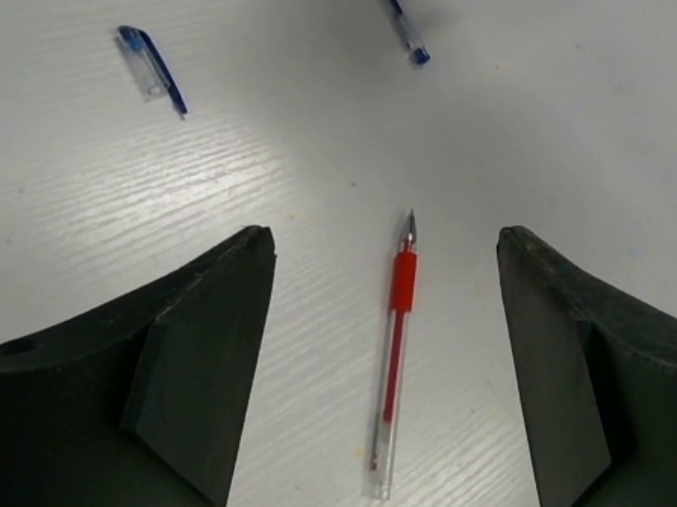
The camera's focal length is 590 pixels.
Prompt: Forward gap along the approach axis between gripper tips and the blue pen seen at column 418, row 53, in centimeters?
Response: 19.8 cm forward.

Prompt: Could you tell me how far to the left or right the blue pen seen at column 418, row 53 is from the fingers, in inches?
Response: Roughly 0.5 in right.

